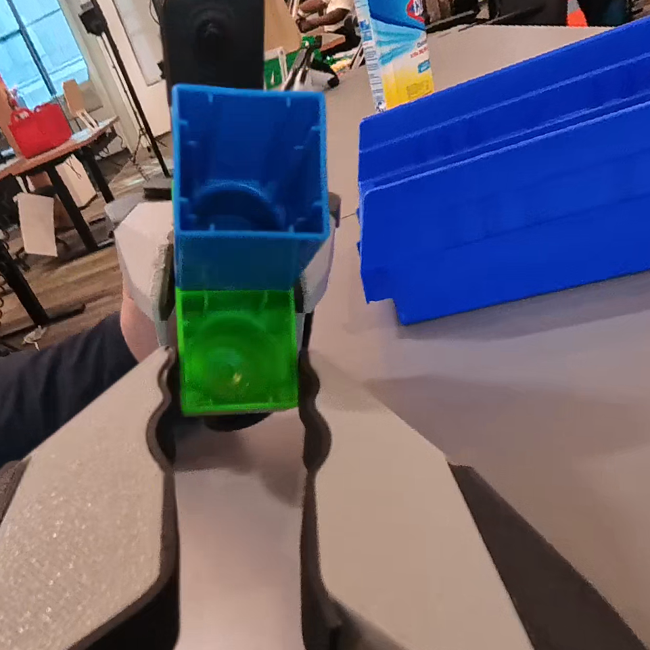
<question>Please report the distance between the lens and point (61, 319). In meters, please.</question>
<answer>3.041 m</answer>
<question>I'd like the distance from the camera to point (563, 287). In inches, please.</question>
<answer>15.2 in</answer>
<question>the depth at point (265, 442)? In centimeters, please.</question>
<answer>32.7 cm</answer>
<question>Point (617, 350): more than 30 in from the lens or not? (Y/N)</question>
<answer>N</answer>
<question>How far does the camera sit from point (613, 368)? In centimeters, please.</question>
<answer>30.8 cm</answer>
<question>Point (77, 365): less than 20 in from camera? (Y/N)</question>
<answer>Y</answer>
